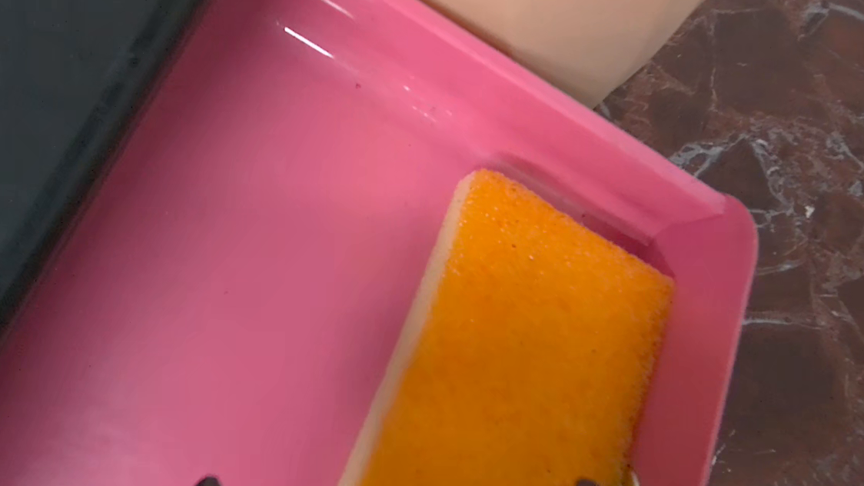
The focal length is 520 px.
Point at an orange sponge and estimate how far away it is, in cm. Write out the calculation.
Location: (503, 415)
Edge pixels: (379, 389), (618, 485)
Span in pixels = sqrt((618 - 379)^2 + (485 - 389)^2) = 258 px
Actual span ≈ 7.1 cm
Depth = focal length * actual span / span in pixels = 520 * 7.1 / 258 = 14.3 cm
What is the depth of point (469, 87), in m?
0.153
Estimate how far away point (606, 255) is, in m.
0.155
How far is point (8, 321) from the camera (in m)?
0.087
